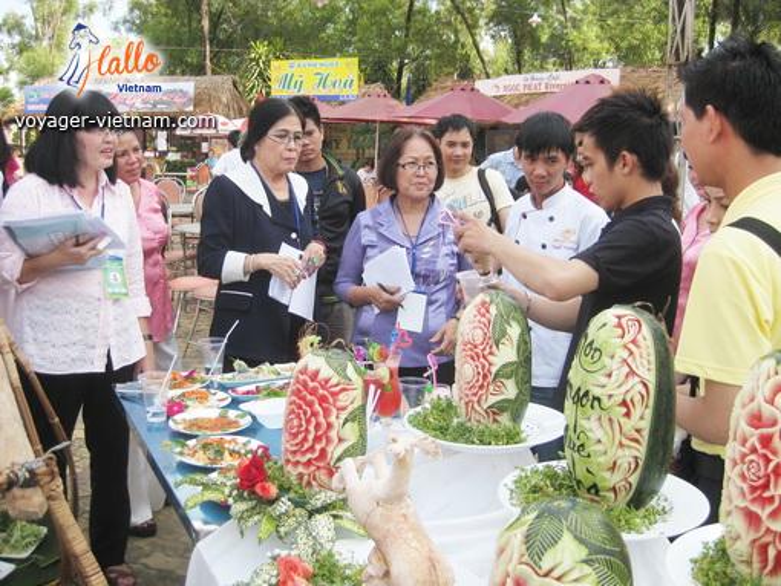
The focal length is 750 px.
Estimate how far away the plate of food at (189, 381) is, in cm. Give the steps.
Edge pixels: (168, 381), (209, 378)
Physical size ≈ 14.9 cm
Size in the image = √((209 − 168)² + (381 − 378)²) = 41 px
Distance from the camera = focal length × physical size ÷ size in the image = 750 × 14.9 ÷ 41 = 272.6 cm
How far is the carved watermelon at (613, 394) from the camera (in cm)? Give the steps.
Edge pixels: (619, 305), (619, 506)
Physical size ≈ 36.5 cm
Size in the image = 506 − 305 = 201 px
Distance from the camera = focal length × physical size ÷ size in the image = 750 × 36.5 ÷ 201 = 136.2 cm
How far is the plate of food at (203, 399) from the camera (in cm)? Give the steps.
Edge pixels: (169, 396), (231, 398)
Physical size ≈ 21.1 cm
Size in the image = √((231 − 169)² + (398 − 396)²) = 62 px
Distance from the camera = focal length × physical size ÷ size in the image = 750 × 21.1 ÷ 62 = 255.2 cm
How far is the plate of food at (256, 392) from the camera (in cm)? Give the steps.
Edge pixels: (230, 394), (288, 388)
Physical size ≈ 20.7 cm
Size in the image = √((288 − 230)² + (394 − 388)²) = 58 px
Distance from the camera = focal length × physical size ÷ size in the image = 750 × 20.7 ÷ 58 = 267.7 cm
